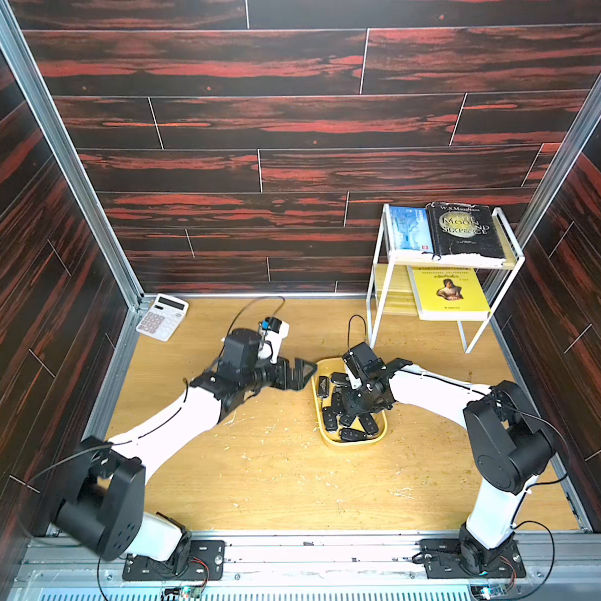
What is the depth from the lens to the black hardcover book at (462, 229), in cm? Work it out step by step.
Actual size ~ 16.0 cm
Edge pixels: (428, 230), (496, 228)
Size in pixels = sqrt((496 - 428)**2 + (230 - 228)**2) = 68 px
Focal length ~ 370 px
Distance = focal length * actual size / size in pixels = 370 * 16.0 / 68 = 87.1 cm
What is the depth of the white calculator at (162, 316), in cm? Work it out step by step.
Actual size ~ 15.0 cm
Edge pixels: (150, 337), (174, 296)
Size in pixels = sqrt((174 - 150)**2 + (337 - 296)**2) = 48 px
Distance = focal length * actual size / size in pixels = 370 * 15.0 / 48 = 115.6 cm
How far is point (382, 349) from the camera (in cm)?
109.7
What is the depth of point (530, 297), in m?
1.04
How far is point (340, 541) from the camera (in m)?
0.79
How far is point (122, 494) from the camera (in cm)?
42.3
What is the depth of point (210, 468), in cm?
88.4
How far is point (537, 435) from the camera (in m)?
0.51
